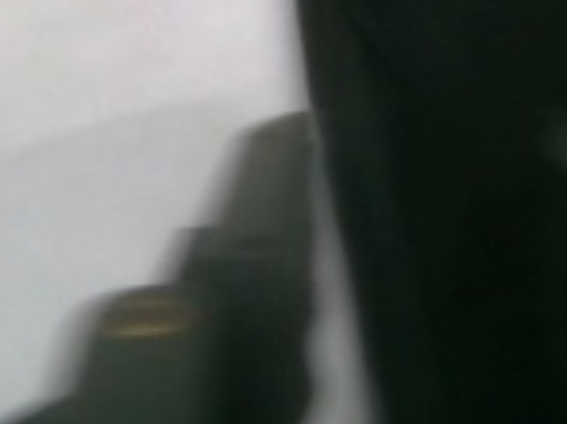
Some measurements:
[request] closest to cam between pixel <175, 314> and pixel <79, 152>?
Options: pixel <175, 314> | pixel <79, 152>
[reply] pixel <175, 314>
[request] How much distance separates the camera from pixel <507, 190>?
Options: 38.0 centimeters | 19.6 centimeters | 10.1 centimeters
[reply] 10.1 centimeters
[request] Estimate the distance that separates pixel <55, 159> and pixel <79, 152>.
[reply] 0.3 centimeters.
[request] Find the distance between pixel <55, 159> and the camera.
Options: 7.2 centimeters | 11.4 centimeters
[reply] 11.4 centimeters
[request] Find the depth of pixel <175, 40>.
Options: 12.0 centimeters | 17.1 centimeters
[reply] 12.0 centimeters
[request] Quick one: depth of pixel <175, 244>?
Options: 5.6 centimeters | 1.4 centimeters | 11.5 centimeters | 2.8 centimeters
[reply] 11.5 centimeters
[request] Please determine how far apart pixel <507, 190> and pixel <175, 244> are.
Options: 4.4 centimeters | 8.0 centimeters
[reply] 4.4 centimeters
[request] I need to know if pixel <52, 198> is closer than 5 centimeters to the camera.
Options: No | Yes
[reply] No
